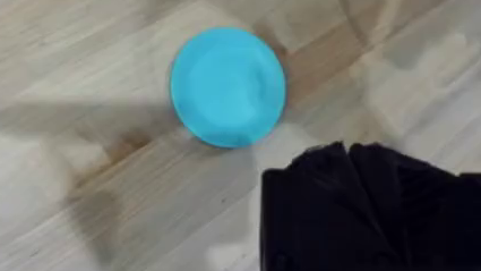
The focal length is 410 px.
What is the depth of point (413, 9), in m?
0.495
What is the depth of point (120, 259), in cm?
35.1
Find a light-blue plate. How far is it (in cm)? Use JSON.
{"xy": [226, 74], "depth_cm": 39.6}
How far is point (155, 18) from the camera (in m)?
0.380
